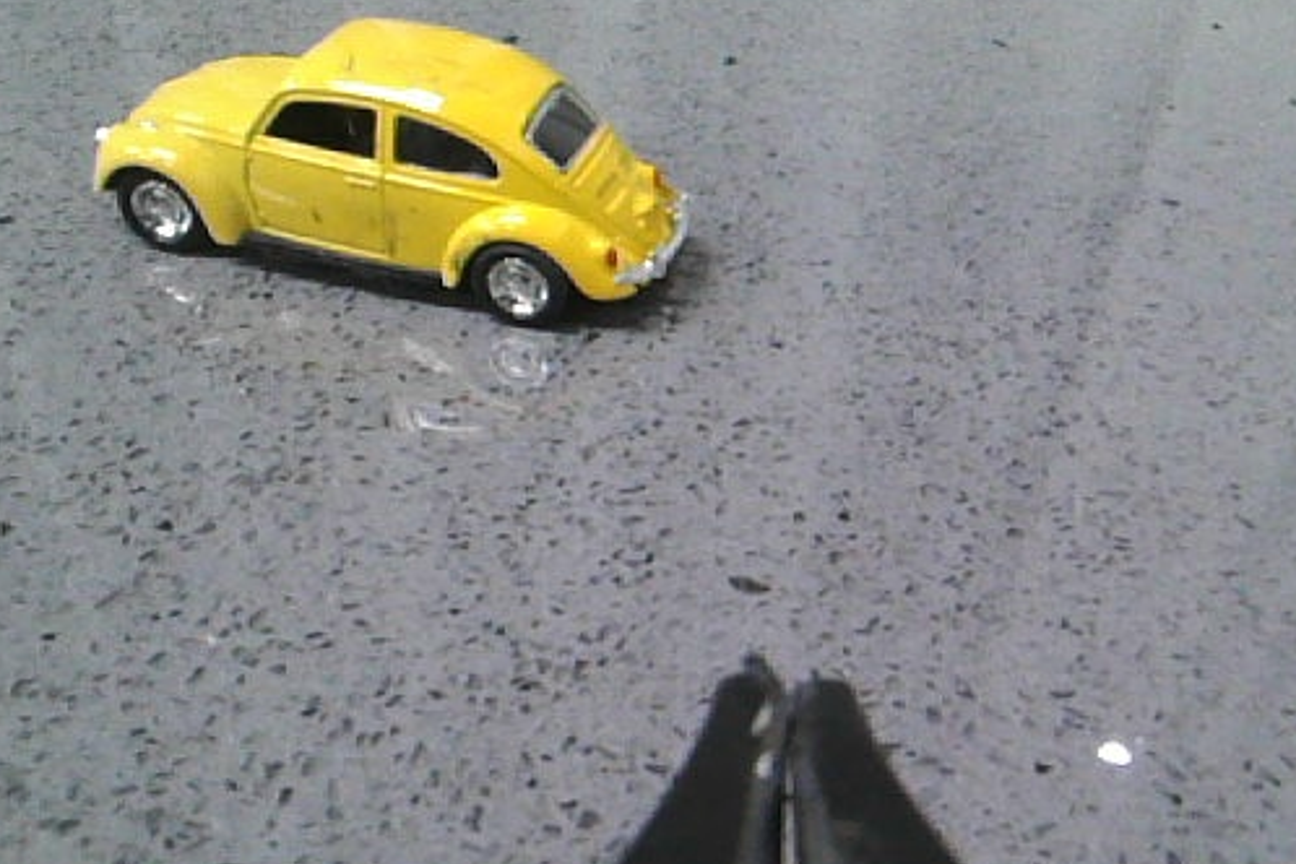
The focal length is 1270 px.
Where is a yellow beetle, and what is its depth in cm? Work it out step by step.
Pixel: (425, 147)
Endpoints: (143, 104), (686, 218)
Size in the image = √((686 − 143)² + (218 − 104)²) = 555 px
True size ≈ 10.2 cm
Distance from the camera = focal length × true size ÷ size in the image = 1270 × 10.2 ÷ 555 = 23.3 cm
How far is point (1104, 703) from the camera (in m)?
0.18
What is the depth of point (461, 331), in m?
0.24
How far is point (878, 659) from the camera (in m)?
0.19
